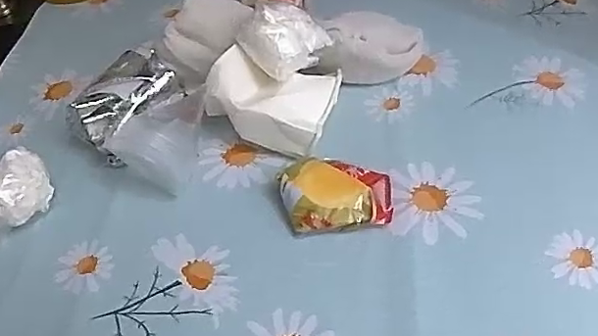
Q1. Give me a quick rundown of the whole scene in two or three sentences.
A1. Crumpled wrappers and white, tissue-like items lie on a light blue cloth printed with white daisies. Most are grouped toward the top left, including a silver foil piece and some clear plastic. A yellow and red crumpled wrapper sits by itself near the middle, and a crumpled clear or white ball is at the left edge.

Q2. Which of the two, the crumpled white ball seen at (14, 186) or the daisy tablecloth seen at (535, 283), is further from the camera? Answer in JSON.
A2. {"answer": "crumpled white ball"}

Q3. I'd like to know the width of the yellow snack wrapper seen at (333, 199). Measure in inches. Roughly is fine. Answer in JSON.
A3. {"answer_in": 2}

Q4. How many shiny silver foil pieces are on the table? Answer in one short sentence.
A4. There is one shiny silver foil piece.

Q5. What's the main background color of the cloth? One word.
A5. Blue

